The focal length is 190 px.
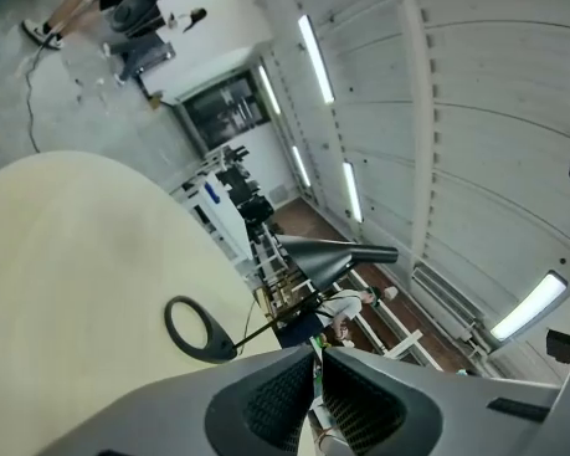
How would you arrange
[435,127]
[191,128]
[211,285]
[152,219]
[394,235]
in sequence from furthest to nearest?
[191,128] → [394,235] → [435,127] → [211,285] → [152,219]

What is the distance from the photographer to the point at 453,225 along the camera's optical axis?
5.507ft

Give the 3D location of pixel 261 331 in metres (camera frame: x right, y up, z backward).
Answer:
(-0.061, -0.238, -0.398)

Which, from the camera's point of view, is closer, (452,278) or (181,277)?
(181,277)

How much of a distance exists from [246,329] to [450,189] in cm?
226.8

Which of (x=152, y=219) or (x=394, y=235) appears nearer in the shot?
(x=152, y=219)

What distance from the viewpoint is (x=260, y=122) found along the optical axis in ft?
17.096

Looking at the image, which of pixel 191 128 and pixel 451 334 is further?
pixel 191 128

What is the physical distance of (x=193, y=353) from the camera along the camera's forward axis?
11.54 inches

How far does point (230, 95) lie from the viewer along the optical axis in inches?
189.08

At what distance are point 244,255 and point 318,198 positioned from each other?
4.282 metres

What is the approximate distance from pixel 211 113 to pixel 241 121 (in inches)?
34.08

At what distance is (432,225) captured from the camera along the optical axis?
6.657ft

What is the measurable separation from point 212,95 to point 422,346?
24.404 ft

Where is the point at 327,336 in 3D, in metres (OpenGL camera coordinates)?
(0.668, -1.804, -2.739)

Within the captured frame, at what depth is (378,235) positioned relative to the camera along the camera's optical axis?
3634mm

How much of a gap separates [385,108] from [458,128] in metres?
0.964

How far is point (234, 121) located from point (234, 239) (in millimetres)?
5110

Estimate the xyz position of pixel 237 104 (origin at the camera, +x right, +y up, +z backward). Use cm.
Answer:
(-139.5, 346.2, -495.2)

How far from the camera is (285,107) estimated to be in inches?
174.32

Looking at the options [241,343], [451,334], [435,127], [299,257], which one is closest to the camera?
[299,257]

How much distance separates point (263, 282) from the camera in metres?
4.176

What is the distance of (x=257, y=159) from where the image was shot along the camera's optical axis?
5280mm
